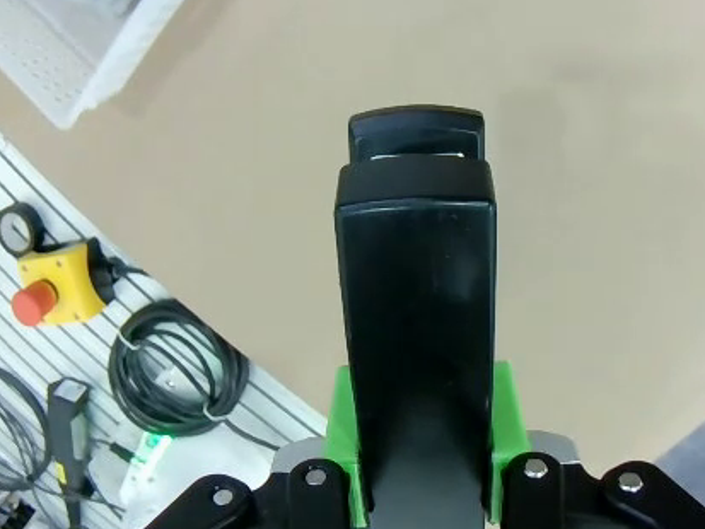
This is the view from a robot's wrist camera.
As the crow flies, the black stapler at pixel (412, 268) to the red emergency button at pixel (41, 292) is 56 cm.
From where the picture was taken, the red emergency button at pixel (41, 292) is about 56 cm away.
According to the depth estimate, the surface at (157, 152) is 43 cm from the camera.
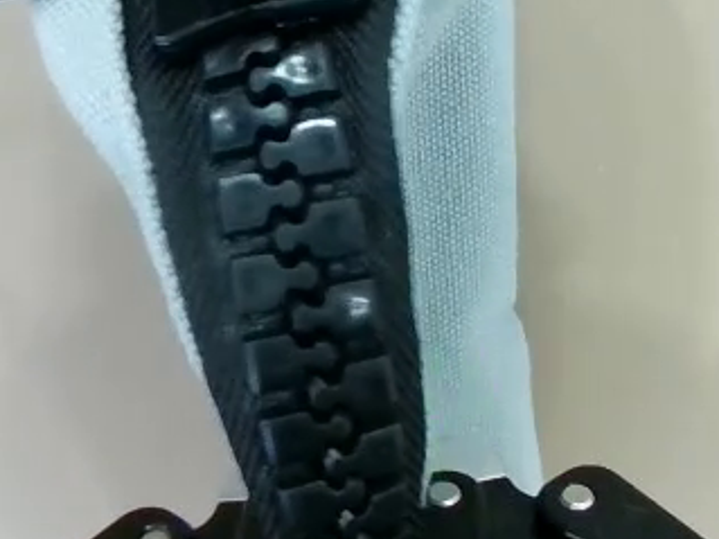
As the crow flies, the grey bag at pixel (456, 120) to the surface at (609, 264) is 9 cm.
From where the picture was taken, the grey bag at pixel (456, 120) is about 11 cm away.
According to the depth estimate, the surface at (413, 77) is 10 cm from the camera.
